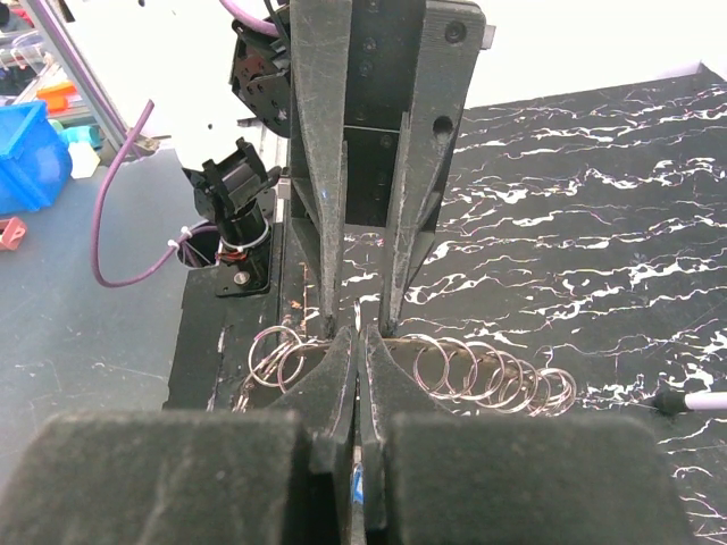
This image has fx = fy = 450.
[INFO] measured depth of pixel <335, 153> (cm): 16.3
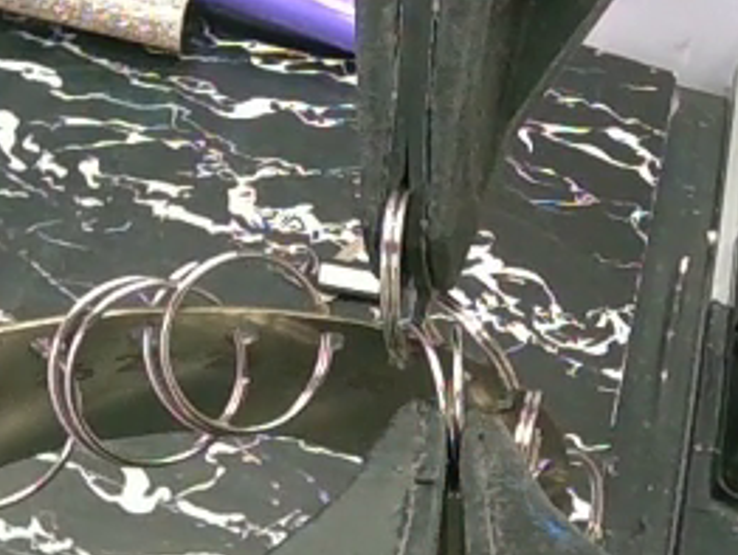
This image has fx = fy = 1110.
[INFO] measured depth of pixel <654, 443> (cm): 50.0
